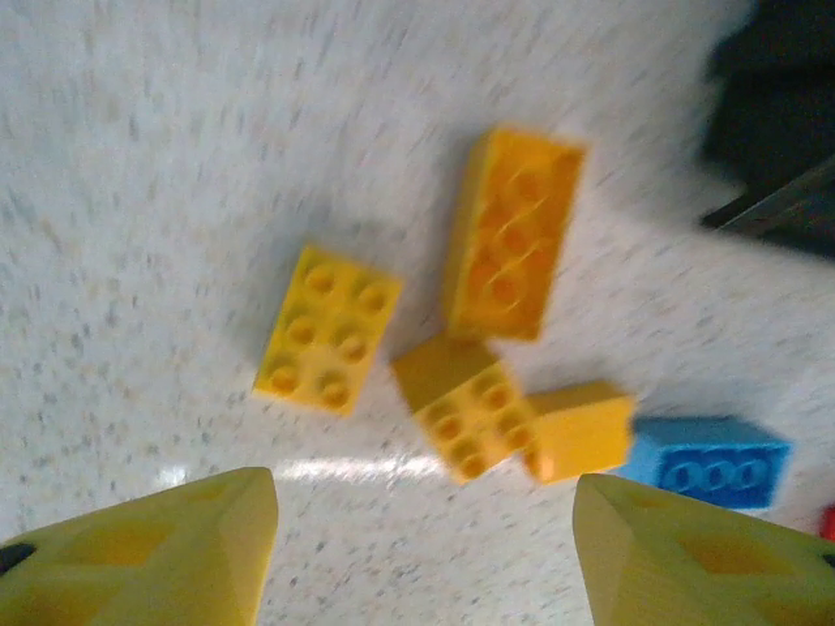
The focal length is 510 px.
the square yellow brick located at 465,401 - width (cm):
3.0
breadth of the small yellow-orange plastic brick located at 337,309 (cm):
3.1
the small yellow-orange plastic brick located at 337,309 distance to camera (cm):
15.1
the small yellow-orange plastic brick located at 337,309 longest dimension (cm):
4.6
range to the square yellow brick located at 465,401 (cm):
14.9
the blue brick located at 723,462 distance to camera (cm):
20.2
